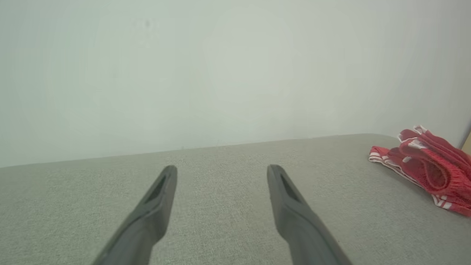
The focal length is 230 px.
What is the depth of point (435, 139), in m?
0.335
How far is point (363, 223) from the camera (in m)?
0.283
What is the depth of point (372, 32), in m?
0.676
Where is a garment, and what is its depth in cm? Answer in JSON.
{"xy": [442, 175], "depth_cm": 31.8}
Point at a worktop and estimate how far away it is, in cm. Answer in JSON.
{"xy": [14, 212], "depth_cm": 27.6}
